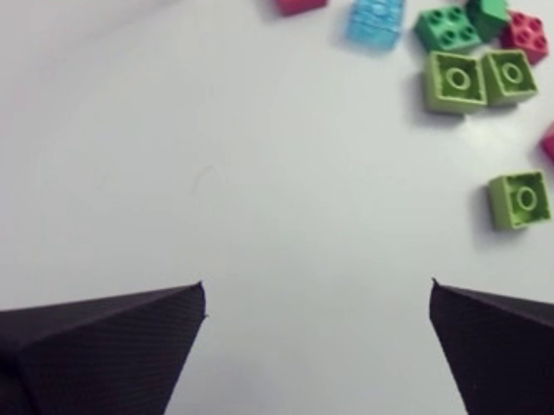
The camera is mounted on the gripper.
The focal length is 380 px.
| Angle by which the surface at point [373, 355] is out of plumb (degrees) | 90 |
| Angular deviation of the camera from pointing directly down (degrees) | 8 |
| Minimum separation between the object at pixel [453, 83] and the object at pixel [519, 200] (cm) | 4 |
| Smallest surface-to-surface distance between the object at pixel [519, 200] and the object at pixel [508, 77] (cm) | 5 |
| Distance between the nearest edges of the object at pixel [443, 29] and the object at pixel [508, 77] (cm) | 1 |
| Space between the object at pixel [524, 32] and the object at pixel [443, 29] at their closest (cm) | 3 |
